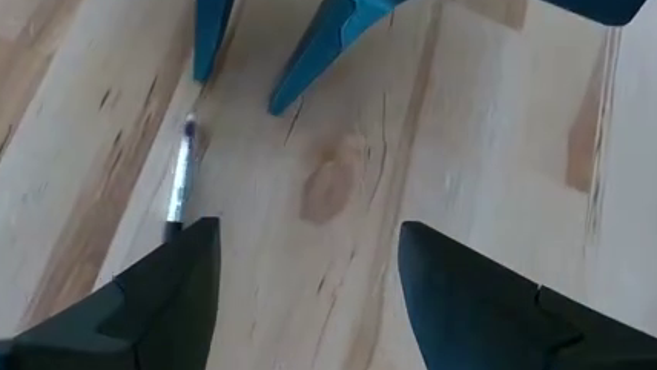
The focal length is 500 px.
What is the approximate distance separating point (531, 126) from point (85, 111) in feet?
0.588

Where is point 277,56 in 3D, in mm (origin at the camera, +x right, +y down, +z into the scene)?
(-20, -50, 190)

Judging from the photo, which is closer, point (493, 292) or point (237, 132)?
point (493, 292)

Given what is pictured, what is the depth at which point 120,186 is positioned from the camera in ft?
0.536

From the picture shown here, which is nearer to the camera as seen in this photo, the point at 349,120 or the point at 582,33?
the point at 349,120

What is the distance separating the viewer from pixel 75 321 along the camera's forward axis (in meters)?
0.059

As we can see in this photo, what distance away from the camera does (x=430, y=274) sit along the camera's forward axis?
0.305 ft

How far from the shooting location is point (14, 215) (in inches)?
5.96

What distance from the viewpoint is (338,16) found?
0.160m

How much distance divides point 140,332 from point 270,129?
13.2 cm

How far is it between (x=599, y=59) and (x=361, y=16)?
0.457 feet

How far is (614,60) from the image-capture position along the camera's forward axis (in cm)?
24.1

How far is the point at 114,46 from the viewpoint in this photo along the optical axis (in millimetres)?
172

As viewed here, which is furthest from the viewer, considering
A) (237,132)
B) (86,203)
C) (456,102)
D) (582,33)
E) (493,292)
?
(582,33)

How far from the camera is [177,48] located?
179 millimetres

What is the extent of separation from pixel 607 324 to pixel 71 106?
163 millimetres

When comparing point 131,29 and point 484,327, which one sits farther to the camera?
point 131,29

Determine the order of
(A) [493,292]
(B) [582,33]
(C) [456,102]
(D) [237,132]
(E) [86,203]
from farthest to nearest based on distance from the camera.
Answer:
(B) [582,33] → (C) [456,102] → (D) [237,132] → (E) [86,203] → (A) [493,292]

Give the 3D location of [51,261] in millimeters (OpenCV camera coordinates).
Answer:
(-89, 25, 152)

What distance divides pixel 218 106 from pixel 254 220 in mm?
44

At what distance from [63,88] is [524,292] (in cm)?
15.7

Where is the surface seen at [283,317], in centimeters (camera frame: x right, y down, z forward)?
(-1.6, 4.5, 17.2)

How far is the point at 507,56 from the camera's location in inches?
8.81
